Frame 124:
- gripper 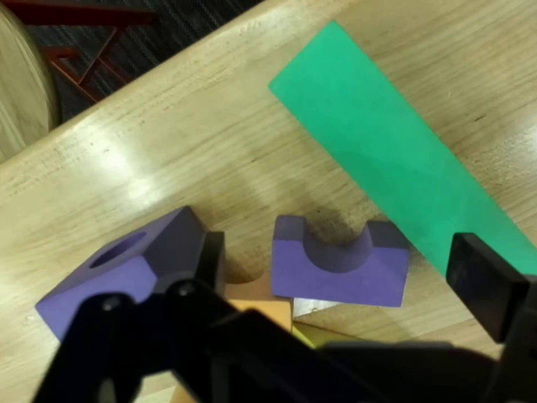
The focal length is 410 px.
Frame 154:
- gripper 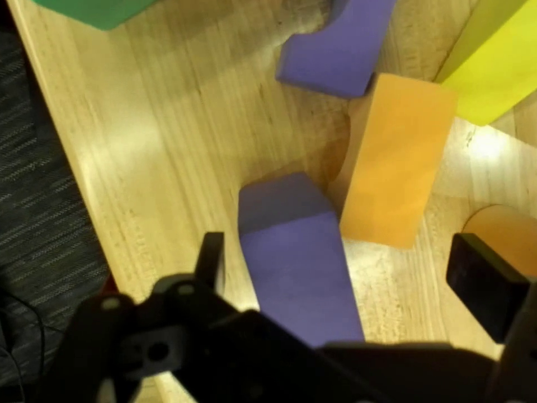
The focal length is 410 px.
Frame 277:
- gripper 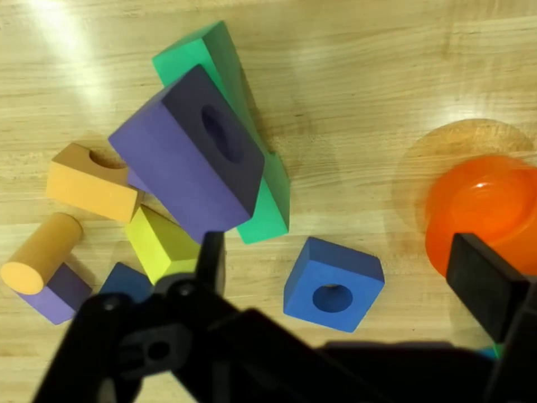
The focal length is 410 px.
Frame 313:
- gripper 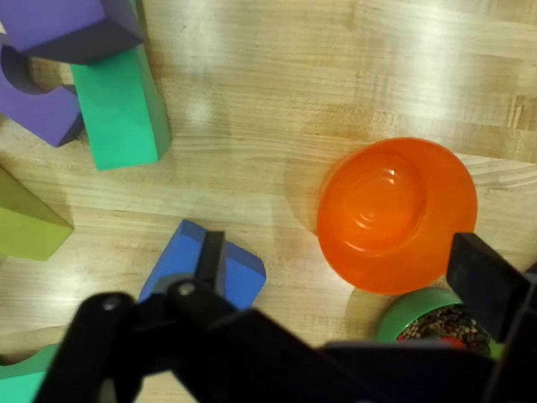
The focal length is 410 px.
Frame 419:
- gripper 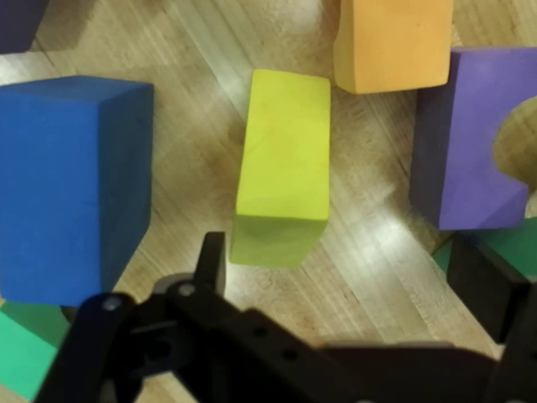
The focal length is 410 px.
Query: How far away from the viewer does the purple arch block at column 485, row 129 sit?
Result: About 169 mm
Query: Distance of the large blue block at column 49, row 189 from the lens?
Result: About 133 mm
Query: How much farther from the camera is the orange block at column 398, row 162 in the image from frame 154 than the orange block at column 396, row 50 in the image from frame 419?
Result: 32 mm
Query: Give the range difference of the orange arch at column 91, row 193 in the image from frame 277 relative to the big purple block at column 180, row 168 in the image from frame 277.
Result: About 151 mm
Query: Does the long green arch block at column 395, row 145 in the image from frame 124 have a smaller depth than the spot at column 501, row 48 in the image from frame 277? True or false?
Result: True
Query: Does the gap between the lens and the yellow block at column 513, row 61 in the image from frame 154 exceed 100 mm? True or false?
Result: True
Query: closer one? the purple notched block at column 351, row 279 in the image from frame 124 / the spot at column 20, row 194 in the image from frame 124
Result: The purple notched block at column 351, row 279 in the image from frame 124
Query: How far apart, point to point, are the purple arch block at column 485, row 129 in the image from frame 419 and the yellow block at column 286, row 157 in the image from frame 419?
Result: About 82 mm
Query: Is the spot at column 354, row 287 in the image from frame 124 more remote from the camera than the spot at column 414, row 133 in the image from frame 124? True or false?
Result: True
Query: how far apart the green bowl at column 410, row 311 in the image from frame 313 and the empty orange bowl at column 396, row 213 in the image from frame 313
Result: About 81 mm
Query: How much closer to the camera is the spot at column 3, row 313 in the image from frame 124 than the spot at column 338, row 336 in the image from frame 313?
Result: 55 mm
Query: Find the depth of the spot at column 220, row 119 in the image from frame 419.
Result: About 203 mm
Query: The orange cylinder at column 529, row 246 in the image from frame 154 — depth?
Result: About 197 mm
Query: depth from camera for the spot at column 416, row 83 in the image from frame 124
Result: About 232 mm
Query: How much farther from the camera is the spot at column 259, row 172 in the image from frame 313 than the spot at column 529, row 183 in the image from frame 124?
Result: 85 mm
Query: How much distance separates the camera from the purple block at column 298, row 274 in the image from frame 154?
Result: About 159 mm
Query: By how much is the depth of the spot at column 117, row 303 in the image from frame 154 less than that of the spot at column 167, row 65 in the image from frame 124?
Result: 142 mm
